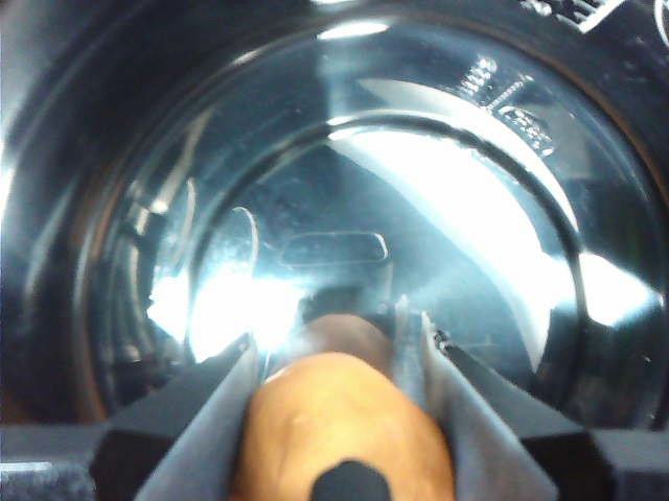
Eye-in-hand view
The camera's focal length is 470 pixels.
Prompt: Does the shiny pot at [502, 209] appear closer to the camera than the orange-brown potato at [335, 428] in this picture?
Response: no

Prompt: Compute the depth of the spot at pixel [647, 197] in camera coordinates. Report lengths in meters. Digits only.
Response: 0.146

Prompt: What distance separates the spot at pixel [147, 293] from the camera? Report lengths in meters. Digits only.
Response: 0.163

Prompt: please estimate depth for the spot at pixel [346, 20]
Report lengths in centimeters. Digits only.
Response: 13.8

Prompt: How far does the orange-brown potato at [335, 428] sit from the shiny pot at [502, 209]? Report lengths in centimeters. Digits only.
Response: 12.7

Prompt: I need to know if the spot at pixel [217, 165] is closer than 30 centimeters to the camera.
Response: yes

